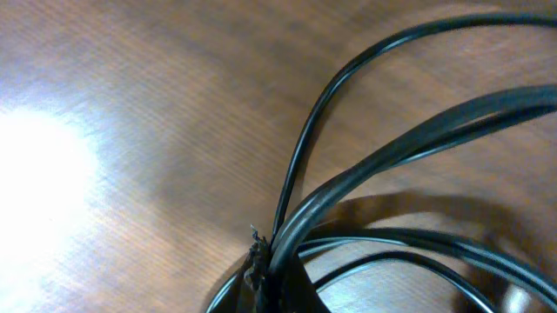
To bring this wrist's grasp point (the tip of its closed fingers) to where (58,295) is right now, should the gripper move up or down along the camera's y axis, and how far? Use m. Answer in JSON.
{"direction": "down", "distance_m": 0.021}

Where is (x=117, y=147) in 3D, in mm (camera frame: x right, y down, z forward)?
(-58, -3, 101)

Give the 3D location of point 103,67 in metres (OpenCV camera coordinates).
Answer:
(-0.061, -0.031, 0.097)

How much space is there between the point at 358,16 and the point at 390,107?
0.031 metres

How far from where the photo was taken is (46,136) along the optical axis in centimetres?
10.1

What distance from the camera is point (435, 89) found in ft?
0.304

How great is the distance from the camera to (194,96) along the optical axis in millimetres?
97

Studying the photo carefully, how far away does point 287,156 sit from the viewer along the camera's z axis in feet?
0.322

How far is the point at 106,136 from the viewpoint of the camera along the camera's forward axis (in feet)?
0.329

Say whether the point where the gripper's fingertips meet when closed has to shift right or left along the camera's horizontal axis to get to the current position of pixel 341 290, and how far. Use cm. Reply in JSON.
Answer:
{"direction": "right", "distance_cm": 2.4}

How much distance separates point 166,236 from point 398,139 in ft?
0.289

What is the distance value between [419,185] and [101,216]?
0.380 feet

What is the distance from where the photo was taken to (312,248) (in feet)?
0.326

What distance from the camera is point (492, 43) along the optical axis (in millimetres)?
90

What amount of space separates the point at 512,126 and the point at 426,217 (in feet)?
0.135

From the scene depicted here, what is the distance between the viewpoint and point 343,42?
0.092 metres

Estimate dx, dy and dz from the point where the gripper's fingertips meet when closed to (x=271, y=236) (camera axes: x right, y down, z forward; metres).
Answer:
(-0.002, -0.005, 0.008)

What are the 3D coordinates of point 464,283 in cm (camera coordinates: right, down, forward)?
(6.4, 4.4, 9.7)

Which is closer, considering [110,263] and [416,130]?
[416,130]

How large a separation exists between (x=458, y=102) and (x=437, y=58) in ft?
0.053

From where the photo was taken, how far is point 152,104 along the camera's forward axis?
9.8cm

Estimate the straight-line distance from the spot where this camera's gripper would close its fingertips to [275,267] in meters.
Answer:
0.022

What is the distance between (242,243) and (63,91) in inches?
3.28
